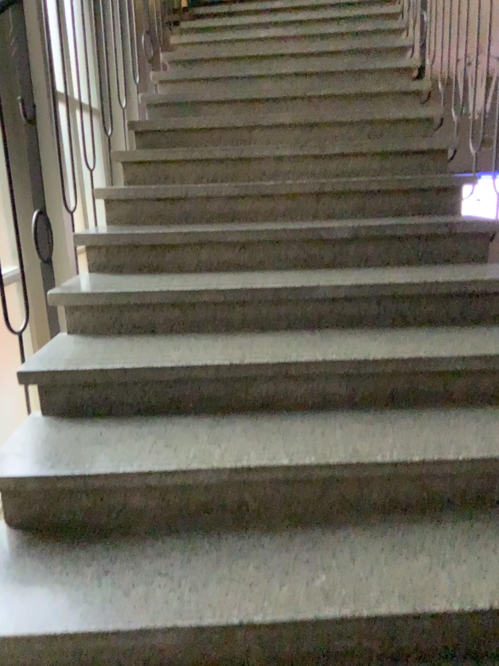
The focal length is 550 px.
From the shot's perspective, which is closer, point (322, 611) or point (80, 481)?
point (322, 611)

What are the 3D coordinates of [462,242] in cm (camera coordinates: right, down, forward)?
(82, -32, 208)

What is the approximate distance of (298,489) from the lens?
1356mm

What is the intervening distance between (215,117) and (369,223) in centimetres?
137

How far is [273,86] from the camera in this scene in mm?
3287

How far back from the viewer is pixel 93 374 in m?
1.56

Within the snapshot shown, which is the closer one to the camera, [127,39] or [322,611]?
[322,611]

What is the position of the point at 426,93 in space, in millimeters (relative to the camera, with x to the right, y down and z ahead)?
(995, -1297, 3061)

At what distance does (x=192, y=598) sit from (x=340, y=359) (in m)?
0.78

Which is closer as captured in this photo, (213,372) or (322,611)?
(322,611)

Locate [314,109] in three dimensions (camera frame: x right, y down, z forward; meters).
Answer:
(0.37, -1.20, 3.04)

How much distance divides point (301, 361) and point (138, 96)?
2.28 metres

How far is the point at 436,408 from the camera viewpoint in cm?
163

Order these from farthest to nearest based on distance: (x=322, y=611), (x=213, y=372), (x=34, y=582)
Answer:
(x=213, y=372)
(x=34, y=582)
(x=322, y=611)

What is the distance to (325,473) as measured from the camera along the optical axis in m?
1.33

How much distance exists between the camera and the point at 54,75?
2436 mm

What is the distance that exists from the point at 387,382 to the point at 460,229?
84cm

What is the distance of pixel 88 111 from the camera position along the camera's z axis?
242 centimetres

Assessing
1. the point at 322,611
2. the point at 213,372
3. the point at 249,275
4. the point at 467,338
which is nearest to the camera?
the point at 322,611

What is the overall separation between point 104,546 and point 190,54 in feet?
11.0

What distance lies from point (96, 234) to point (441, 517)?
1.60 meters

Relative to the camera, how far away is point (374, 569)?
119 cm

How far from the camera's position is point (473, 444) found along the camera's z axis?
1.40m
